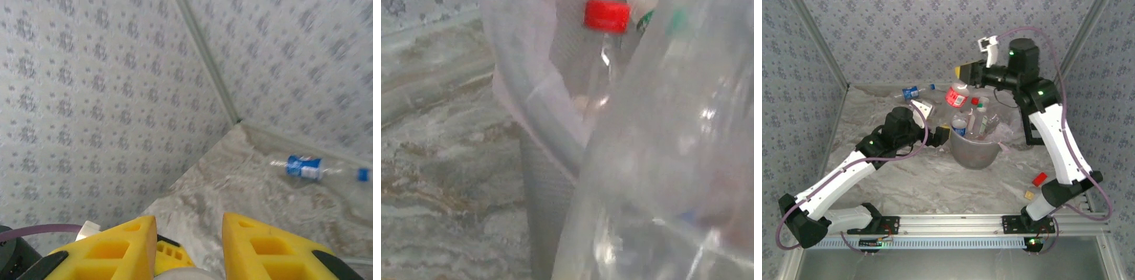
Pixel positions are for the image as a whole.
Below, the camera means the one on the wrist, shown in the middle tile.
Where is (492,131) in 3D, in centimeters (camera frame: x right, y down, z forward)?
(-8.7, -1.0, 49.0)

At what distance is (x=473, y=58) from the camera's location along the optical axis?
22.08 inches

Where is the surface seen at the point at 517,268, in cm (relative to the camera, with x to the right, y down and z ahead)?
(-4.7, 12.2, 39.3)

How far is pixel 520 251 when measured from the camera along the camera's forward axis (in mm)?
404

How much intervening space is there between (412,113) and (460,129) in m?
0.059

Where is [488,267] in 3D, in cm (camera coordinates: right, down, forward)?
(-7.4, 12.0, 39.0)

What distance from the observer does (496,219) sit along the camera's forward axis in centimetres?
42.2

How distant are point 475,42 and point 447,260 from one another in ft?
1.021

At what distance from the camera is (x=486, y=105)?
20.19 inches

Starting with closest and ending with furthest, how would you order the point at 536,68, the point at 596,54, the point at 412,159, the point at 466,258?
1. the point at 536,68
2. the point at 596,54
3. the point at 466,258
4. the point at 412,159

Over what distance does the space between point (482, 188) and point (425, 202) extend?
5.7cm

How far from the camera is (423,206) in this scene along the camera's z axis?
1.389 feet

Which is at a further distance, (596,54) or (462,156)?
(462,156)

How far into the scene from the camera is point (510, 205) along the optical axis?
1.422 feet

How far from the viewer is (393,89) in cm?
51.3

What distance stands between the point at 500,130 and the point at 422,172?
3.84 inches

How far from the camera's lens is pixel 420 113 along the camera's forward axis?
49.4cm

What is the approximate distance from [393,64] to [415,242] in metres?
0.249

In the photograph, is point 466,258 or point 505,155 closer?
point 466,258

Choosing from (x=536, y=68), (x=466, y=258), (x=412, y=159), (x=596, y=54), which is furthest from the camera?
(x=412, y=159)

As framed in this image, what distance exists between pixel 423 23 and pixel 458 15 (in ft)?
0.167

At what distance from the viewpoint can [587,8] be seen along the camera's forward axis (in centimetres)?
27.2
